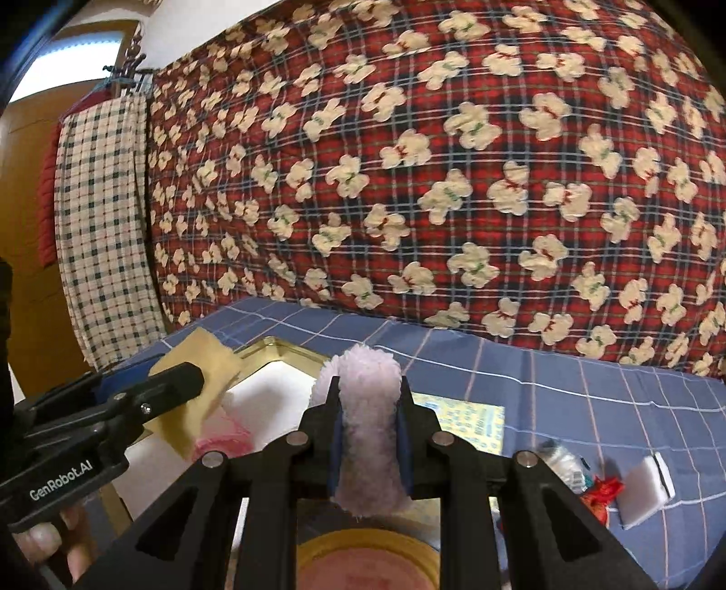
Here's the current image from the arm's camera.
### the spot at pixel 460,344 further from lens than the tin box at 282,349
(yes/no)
yes

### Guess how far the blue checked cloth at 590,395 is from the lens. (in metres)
0.282

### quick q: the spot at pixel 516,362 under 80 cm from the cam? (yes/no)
yes

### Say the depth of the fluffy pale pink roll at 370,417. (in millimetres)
94

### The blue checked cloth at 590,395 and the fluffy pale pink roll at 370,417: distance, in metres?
0.370

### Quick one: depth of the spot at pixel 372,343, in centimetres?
43.4

